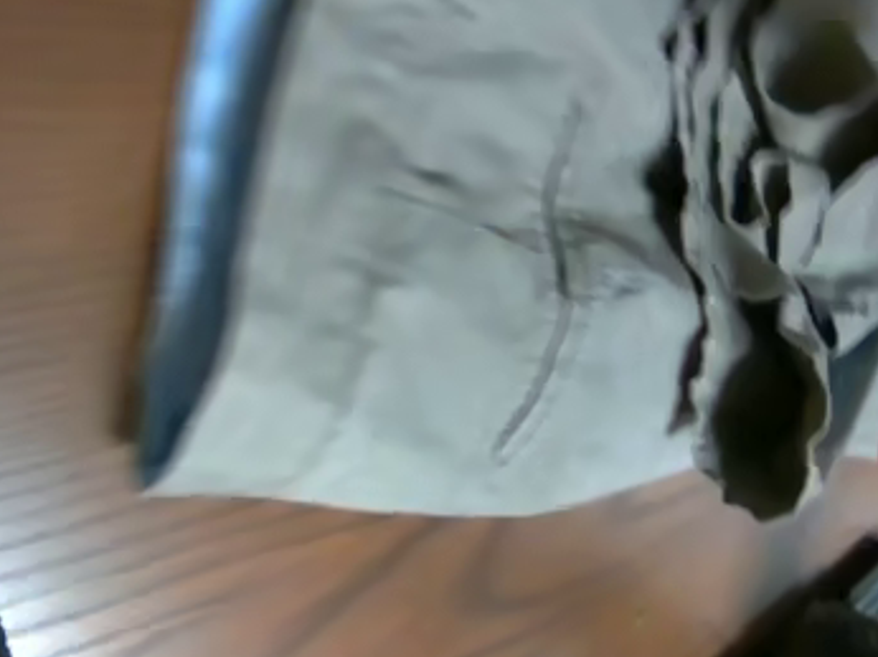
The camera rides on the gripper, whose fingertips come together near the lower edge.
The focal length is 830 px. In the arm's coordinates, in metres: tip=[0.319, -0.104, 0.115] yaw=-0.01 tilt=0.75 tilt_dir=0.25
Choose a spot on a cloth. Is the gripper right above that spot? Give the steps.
Cloth: pixel (470, 318)
Going straight down, the gripper lands at: (17, 385)
Error right in the image ≈ 0.111 m
Error up in the image ≈ 0.006 m
Image right, in the arm's axes = (cos(yaw), sin(yaw)) = (cos(-0.01), sin(-0.01)) = (1.000, -0.010)
Image up, in the arm's axes = (-sin(yaw), cos(yaw)) = (0.010, 1.000)
Move = error right × image right + error up × image up = 0.111 × (1.000, -0.010) + 0.006 × (0.010, 1.000) = (0.111, 0.005) m
New position = tip + move = (0.319, -0.104) + (0.111, 0.005) = (0.430, -0.099) m
Length of the move = √(0.111² + 0.005²) = 0.111 m
Lined up (within 0.02 m)? 0.111 ≥ 0.02, so no
